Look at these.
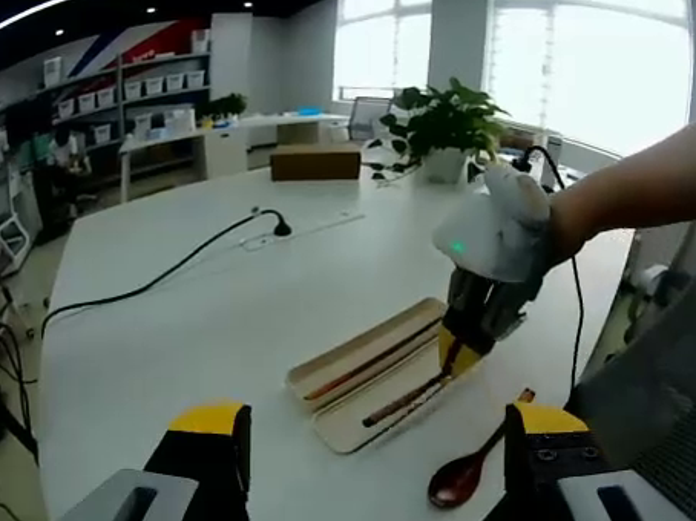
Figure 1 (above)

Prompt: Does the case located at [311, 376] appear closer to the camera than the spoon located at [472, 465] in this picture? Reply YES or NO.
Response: NO

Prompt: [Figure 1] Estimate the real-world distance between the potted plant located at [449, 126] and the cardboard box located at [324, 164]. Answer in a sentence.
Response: The estimated distance from the cardboard box located at [324, 164] to the potted plant located at [449, 126] is 42.9 centimeters.

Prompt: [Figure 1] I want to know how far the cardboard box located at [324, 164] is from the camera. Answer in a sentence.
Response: In camera coordinates, the cardboard box located at [324, 164] has a depth of 102.2 centimeters.

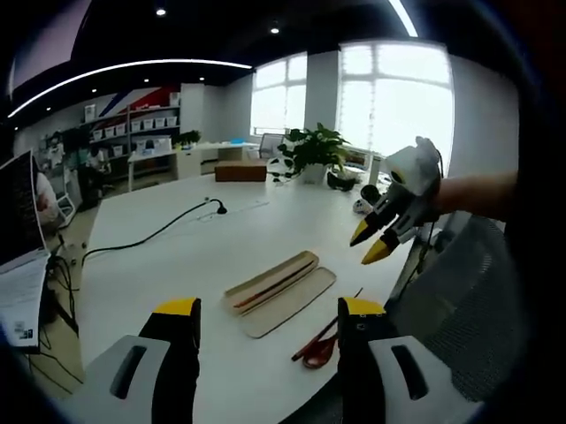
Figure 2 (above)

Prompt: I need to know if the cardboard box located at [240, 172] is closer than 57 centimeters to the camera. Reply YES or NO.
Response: NO

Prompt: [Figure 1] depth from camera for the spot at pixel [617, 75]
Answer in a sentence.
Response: Measured from the camera, the spot at pixel [617, 75] is 140.2 centimeters away.

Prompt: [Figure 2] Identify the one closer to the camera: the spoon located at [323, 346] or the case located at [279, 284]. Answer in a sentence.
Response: In the comparison between the spoon located at [323, 346] and the case located at [279, 284], the closer to the camera is the spoon.

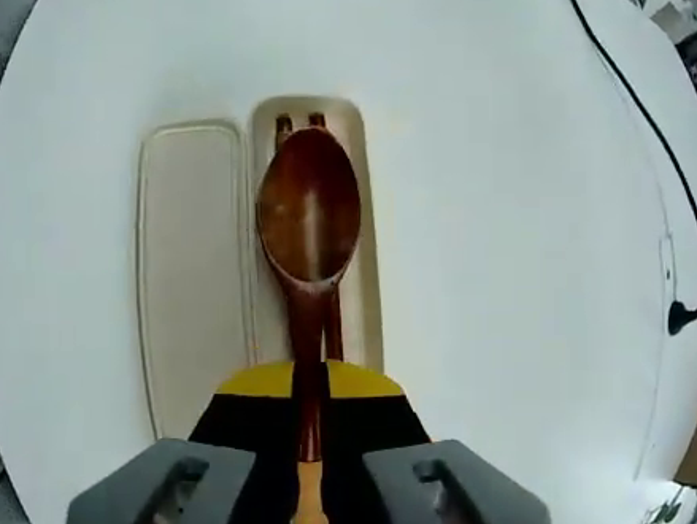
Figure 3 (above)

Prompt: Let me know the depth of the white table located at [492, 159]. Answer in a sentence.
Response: The range from the camera to the white table located at [492, 159] is 18.3 centimeters.

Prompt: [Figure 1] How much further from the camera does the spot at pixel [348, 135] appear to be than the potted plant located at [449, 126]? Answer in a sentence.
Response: Along the optical axis, the spot at pixel [348, 135] lies beyond the potted plant located at [449, 126] by 223.5 centimeters.

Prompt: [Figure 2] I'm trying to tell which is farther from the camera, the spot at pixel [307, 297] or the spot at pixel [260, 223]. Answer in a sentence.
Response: Given the spot at pixel [307, 297] and the spot at pixel [260, 223], the farther one from the lens is the spot at pixel [260, 223].

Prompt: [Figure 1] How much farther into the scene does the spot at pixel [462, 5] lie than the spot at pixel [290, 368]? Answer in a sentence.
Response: Relative to the camera, the spot at pixel [462, 5] is deeper than the spot at pixel [290, 368] by 180.6 centimeters.

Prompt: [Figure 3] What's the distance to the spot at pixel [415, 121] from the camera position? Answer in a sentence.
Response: The camera is separated from the spot at pixel [415, 121] by 17.3 centimeters.

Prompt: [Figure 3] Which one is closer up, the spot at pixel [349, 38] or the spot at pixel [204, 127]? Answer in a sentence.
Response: Looking at the spot at pixel [349, 38] and the spot at pixel [204, 127], what sits nearer the lens is the spot at pixel [204, 127].

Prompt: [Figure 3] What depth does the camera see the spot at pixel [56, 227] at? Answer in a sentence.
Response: In camera coordinates, the spot at pixel [56, 227] has a depth of 12.4 centimeters.

